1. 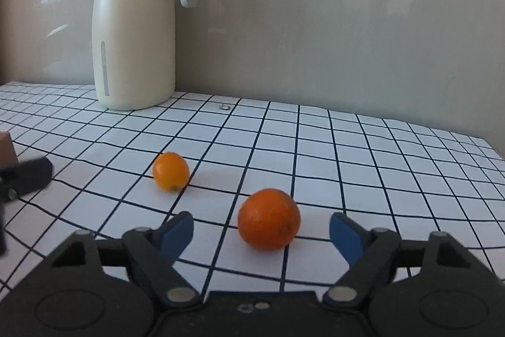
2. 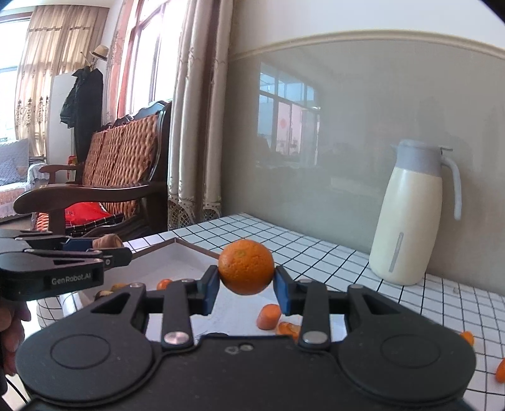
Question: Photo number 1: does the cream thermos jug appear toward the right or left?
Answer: left

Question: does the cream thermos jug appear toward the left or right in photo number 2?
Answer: right

